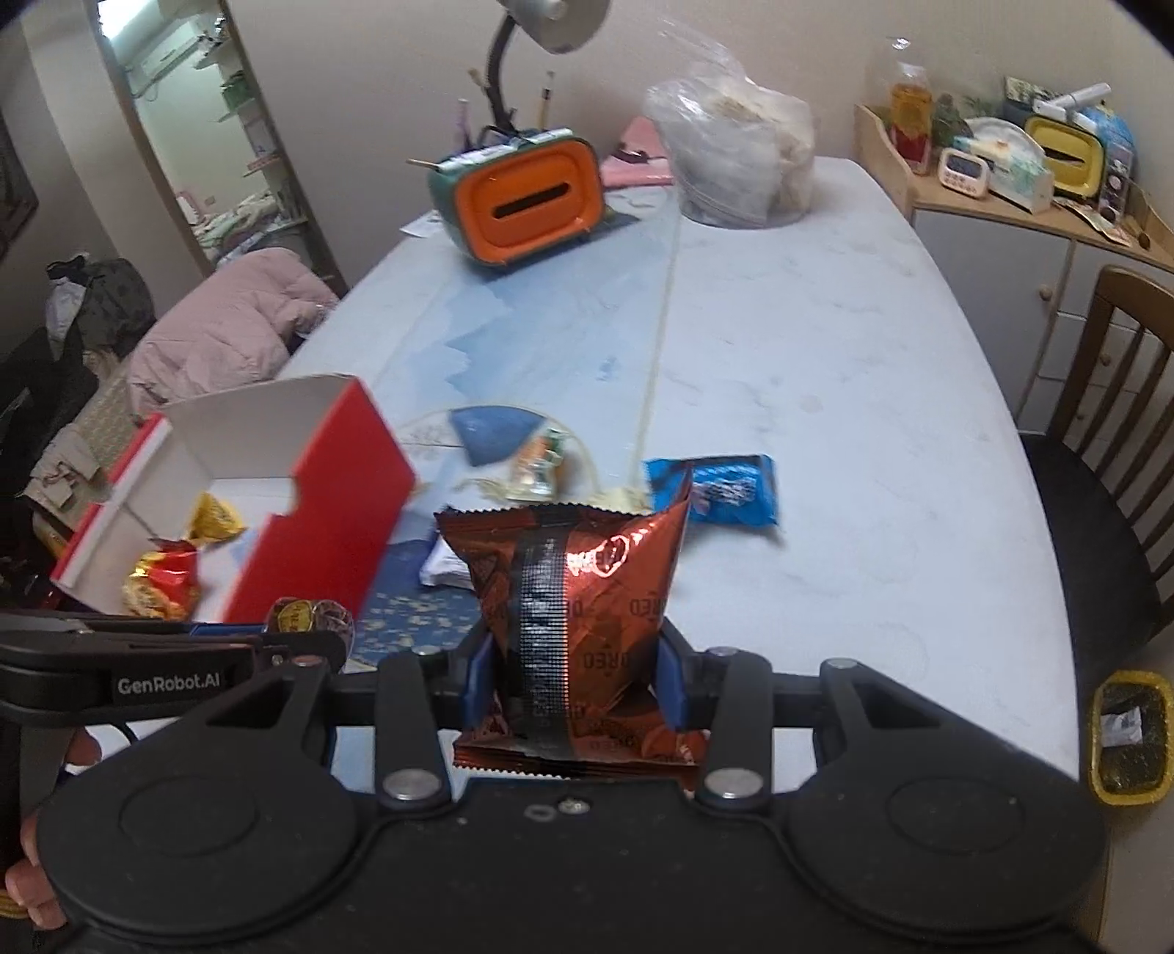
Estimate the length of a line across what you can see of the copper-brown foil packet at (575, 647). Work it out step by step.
Real size ≈ 6.3 cm
Edges: (563, 505), (585, 762)
Apparent size = √((585 - 563)² + (762 - 505)²) = 258 px
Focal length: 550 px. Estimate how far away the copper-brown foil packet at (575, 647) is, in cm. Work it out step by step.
Distance = focal length · real size / apparent size = 550 · 6.3 / 258 = 13.4 cm
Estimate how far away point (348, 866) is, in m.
0.042
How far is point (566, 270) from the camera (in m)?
0.605
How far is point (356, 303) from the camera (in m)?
0.686
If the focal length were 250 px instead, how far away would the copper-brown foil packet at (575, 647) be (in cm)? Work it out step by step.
Distance = focal length · real size / apparent size = 250 · 6.3 / 258 = 6.1 cm
